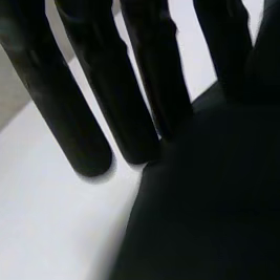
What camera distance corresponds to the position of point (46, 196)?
0.367 meters

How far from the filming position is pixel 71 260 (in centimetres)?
28.2

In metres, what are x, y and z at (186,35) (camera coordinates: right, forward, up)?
(0.050, 0.449, 0.110)

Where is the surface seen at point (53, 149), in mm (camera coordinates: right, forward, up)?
(-84, 432, -11)

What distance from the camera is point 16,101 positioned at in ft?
1.926

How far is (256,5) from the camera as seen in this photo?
1.376 feet

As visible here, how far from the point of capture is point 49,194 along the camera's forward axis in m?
0.367

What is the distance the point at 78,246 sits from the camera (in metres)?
0.292

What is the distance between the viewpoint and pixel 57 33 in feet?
1.999

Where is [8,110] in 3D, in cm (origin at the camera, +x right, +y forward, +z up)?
(-16.8, 58.3, 3.6)

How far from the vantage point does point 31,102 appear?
59.3 centimetres

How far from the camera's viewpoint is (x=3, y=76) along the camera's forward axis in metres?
0.579
